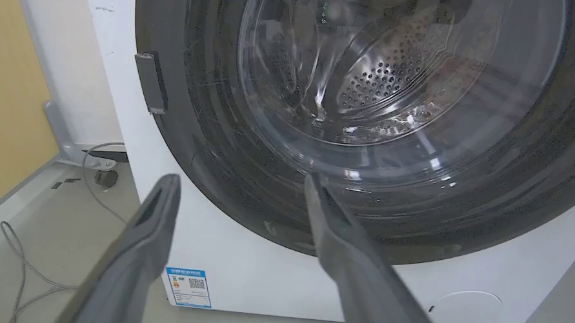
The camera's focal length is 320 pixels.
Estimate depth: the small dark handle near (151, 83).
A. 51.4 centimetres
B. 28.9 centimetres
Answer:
B
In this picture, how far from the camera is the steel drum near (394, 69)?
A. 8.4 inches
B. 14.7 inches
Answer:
B
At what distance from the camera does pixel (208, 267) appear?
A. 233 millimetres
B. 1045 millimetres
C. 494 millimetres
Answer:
C
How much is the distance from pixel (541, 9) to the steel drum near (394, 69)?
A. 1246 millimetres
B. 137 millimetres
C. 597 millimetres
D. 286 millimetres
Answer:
B
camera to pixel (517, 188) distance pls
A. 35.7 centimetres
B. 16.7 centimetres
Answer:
A
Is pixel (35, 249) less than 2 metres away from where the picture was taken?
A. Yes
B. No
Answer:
A
